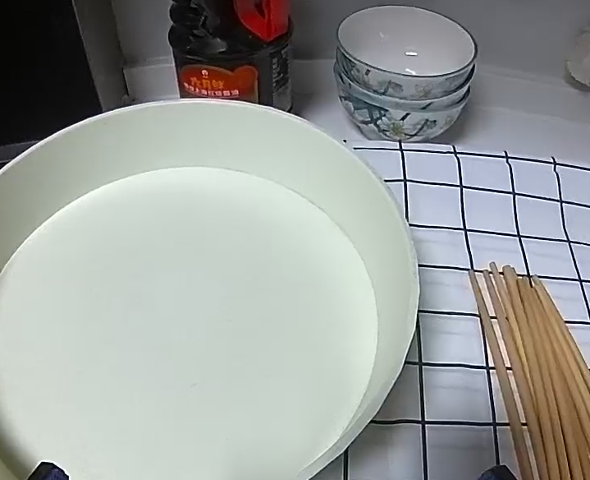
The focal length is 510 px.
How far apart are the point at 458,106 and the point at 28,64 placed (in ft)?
1.192

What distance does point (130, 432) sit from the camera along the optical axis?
0.244 m

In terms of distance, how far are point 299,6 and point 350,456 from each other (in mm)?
384

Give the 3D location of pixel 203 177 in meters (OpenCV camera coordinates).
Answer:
(-0.067, -0.048, 0.371)

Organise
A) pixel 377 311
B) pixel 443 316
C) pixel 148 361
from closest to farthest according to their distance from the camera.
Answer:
pixel 148 361 → pixel 377 311 → pixel 443 316

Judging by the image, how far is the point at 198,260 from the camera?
1.053 feet

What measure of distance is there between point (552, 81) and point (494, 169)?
0.576ft

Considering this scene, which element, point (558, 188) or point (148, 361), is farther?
point (558, 188)

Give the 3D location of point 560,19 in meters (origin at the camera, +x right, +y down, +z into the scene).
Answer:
(0.263, -0.231, 0.422)

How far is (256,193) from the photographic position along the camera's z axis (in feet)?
1.182

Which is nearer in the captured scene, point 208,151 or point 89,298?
point 89,298

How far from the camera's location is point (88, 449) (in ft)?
0.774

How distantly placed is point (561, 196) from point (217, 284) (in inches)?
11.70

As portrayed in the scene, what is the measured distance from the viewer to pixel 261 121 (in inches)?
13.44

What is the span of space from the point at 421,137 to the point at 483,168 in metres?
0.058

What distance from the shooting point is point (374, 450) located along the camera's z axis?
0.263 meters

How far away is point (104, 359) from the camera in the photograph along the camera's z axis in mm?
273

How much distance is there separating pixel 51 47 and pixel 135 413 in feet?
1.012

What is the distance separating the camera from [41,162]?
0.325 metres

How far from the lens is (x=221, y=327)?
28.8 cm

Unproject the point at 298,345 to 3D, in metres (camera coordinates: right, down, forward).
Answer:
(0.002, 0.060, 0.283)

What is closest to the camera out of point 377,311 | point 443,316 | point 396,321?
point 396,321

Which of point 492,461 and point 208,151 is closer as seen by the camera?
point 492,461
